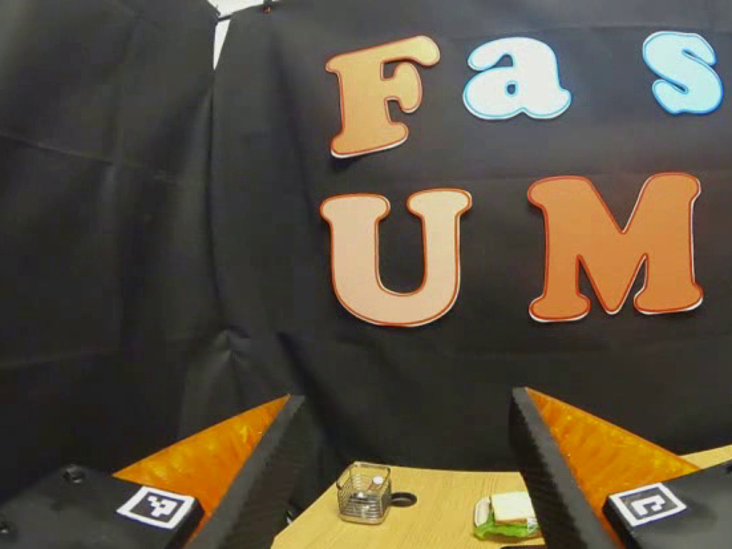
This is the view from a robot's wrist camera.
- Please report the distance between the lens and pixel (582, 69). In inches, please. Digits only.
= 28.7
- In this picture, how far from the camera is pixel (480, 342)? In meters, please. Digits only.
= 0.819
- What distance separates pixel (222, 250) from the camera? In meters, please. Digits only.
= 0.989
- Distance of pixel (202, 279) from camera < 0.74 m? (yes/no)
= no
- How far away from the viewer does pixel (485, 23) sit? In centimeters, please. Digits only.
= 81.8
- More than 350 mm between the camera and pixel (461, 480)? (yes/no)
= yes
